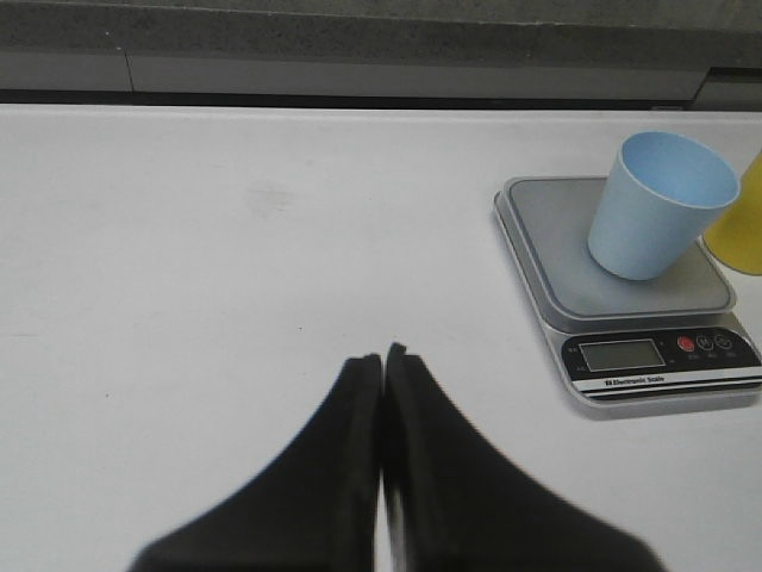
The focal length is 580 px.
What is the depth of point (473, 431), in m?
0.088
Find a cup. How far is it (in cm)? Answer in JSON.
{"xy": [659, 205], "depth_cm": 35.5}
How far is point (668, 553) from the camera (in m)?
0.328
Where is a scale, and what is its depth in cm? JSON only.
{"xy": [626, 304], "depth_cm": 40.2}
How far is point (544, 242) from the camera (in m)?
0.435
